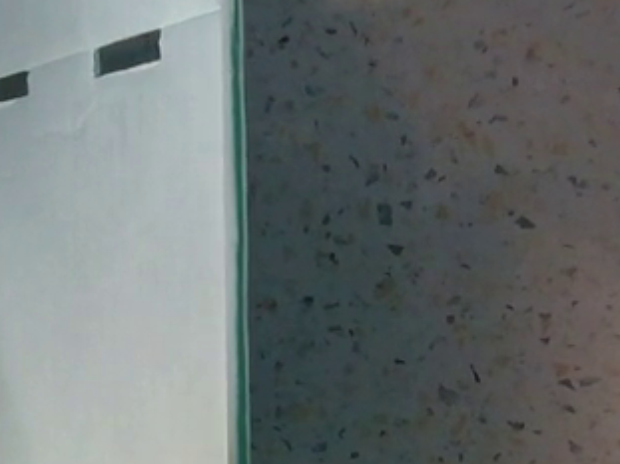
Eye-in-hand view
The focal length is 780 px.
pixel (150, 409) observed depth: 162 millimetres.
the raised panel at (70, 301) depth: 173 millimetres.
3D dist pixel (361, 367) to the raised panel at (70, 301): 67 millimetres.
camera range to pixel (308, 58): 173 millimetres.
